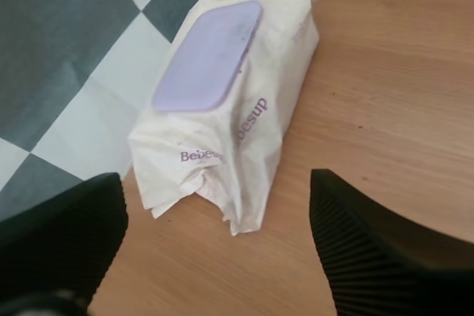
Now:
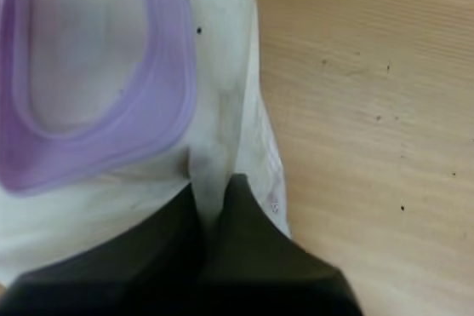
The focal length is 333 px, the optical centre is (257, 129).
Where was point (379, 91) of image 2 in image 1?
[366, 112]
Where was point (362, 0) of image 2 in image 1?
[367, 57]
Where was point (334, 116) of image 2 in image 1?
[336, 126]
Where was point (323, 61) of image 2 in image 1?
[336, 95]
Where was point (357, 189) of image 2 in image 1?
[342, 166]
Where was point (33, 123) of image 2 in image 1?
hidden
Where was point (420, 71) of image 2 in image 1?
[396, 101]
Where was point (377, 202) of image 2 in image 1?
[352, 174]
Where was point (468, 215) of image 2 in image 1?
[406, 185]
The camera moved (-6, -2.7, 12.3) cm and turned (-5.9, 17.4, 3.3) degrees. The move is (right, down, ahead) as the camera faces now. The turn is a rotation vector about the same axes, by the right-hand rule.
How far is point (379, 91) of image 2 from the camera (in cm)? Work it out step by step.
Same point in image 1: (366, 112)
Lens distortion: small
Corrected for the turn = (366, 112) rotated by (5.9, -17.4, -3.3) degrees = (260, 76)
Shift in x = 260 − 379 = -119 px
Pixels from centre = 260 − 257 = 3 px
Depth = (focal length × move right − pixels from centre × move ahead) ÷ shift = (333 × (-6) − 3 × 12.3) ÷ (-119) = (-1998 − 36.9) ÷ (-119) = -2034.9 ÷ (-119) = 17.1 cm
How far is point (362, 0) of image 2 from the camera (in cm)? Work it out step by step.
Same point in image 1: (367, 57)
Lens distortion: small
Corrected for the turn = (367, 57) rotated by (5.9, -17.4, -3.3) degrees = (258, 21)
Shift in x = 258 − 362 = -104 px
Pixels from centre = 258 − 257 = 1 px
Depth = (focal length × move right − pixels from centre × move ahead) ÷ shift = (333 × (-6) − 1 × 12.3) ÷ (-104) = (-1998 − 12.3) ÷ (-104) = -2010.3 ÷ (-104) = 19.3 cm
